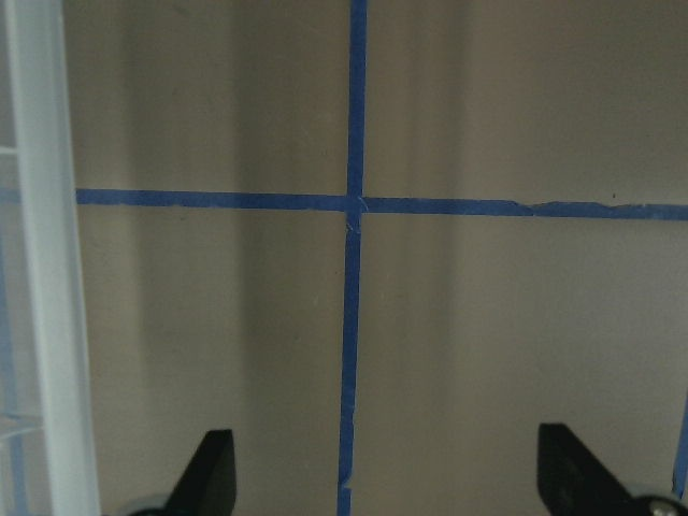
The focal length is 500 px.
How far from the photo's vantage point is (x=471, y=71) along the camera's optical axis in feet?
0.991

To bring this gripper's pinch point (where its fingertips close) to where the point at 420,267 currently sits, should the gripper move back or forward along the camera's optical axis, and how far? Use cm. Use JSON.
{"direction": "forward", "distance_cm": 16.5}

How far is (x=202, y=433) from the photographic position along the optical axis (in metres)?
0.351

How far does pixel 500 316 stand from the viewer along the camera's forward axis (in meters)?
0.330

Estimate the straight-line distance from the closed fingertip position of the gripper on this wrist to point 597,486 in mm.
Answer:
66

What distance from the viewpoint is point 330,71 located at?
304 mm

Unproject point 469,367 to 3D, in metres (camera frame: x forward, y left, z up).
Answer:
(0.337, -0.083, -0.074)

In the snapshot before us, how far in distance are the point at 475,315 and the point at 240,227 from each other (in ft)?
0.540

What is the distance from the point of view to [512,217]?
1.043ft

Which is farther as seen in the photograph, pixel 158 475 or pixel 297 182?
pixel 158 475

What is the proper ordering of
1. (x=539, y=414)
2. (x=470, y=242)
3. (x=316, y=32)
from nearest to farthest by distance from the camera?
(x=316, y=32)
(x=470, y=242)
(x=539, y=414)

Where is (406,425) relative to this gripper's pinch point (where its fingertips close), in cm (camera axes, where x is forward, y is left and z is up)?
(18.6, -3.0, -5.8)

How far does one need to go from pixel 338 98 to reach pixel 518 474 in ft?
0.932

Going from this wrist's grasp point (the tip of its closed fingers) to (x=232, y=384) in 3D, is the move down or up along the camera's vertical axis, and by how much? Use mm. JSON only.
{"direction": "down", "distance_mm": 29}

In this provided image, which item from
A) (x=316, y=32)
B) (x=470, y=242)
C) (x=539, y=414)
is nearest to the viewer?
(x=316, y=32)

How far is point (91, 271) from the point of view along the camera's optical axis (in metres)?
0.331

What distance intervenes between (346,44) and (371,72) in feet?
0.072

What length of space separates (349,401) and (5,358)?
23.9 cm

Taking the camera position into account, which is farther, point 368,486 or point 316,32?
point 368,486

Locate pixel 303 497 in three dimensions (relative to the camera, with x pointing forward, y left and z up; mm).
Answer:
(359, 31, -172)

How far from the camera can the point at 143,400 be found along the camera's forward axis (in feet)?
1.140

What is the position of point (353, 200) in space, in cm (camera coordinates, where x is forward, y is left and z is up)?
(31.8, -0.4, 3.7)

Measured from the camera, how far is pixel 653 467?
348 millimetres

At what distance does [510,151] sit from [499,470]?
220 millimetres

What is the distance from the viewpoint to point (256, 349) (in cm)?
33.9

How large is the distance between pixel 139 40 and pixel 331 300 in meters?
0.200

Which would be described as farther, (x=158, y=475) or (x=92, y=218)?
(x=158, y=475)
